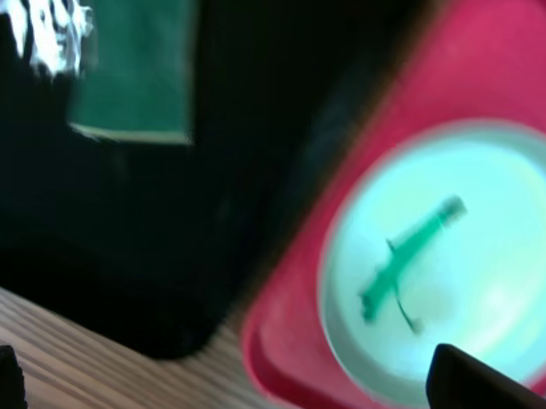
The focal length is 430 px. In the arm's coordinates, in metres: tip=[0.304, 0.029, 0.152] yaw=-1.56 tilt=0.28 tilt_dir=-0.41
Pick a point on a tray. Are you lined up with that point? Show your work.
Tray: pixel (534, 56)
Going straight down, the gripper lands at: (194, 220)
Gap right in the picture ~ 0.203 m
Gap up in the picture ~ 0.098 m
Picture right, in the arm's axes = (cos(yaw), sin(yaw)) = (cos(-1.56), sin(-1.56)) = (0.011, -1.000)
Picture up, in the arm's axes = (-sin(yaw), cos(yaw)) = (1.000, 0.011)
Move = gap right * picture right + gap up * picture up = 0.203 * (0.011, -1.000) + 0.098 * (1.000, 0.011) = (0.100, -0.202) m
New position = tip + move = (0.304, 0.029) + (0.100, -0.202) = (0.404, -0.173) m
Distance to move = sqrt(0.100**2 + (-0.202)**2) = 0.225 m
Lined up (within 0.02 m)? 0.225 >= 0.02, so no
